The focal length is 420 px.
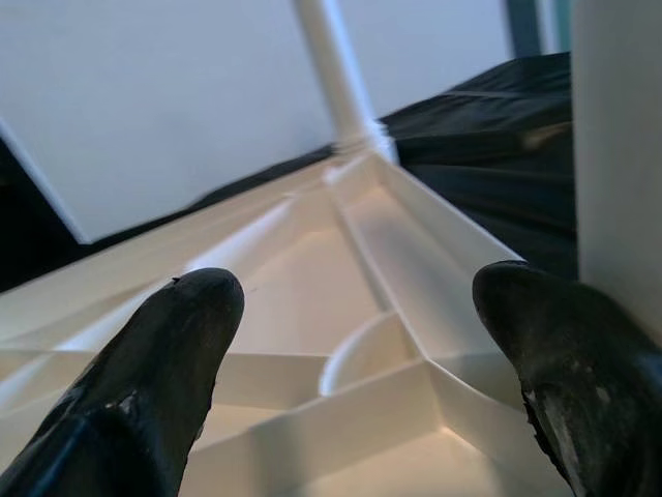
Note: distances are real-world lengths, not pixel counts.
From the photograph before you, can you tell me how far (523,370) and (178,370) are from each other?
6.4 cm

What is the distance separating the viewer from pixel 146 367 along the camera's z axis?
0.205 feet

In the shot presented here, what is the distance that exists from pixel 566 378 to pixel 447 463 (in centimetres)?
6.7

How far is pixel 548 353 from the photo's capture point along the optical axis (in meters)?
0.072

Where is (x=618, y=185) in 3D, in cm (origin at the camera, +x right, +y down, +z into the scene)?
(4.8, -1.0, 7.0)

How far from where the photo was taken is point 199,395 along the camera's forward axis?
77mm

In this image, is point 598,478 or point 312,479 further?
point 312,479

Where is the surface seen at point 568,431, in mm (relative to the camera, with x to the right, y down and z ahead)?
(38, 30, 67)

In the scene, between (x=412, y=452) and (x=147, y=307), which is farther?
(x=412, y=452)

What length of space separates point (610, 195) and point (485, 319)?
0.131 feet

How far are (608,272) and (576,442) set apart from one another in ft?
0.103

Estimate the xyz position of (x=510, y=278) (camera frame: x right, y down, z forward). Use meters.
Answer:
(0.038, 0.007, 0.088)

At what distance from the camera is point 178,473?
0.070m

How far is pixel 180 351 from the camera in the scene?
7.0cm

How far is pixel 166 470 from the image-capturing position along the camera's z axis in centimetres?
6.5

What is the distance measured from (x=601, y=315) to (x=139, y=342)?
75 millimetres

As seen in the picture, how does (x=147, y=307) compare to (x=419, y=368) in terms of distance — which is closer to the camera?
(x=147, y=307)

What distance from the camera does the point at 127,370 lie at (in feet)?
0.202

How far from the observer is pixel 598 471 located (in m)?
0.062

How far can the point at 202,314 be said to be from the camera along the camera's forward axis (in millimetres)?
79
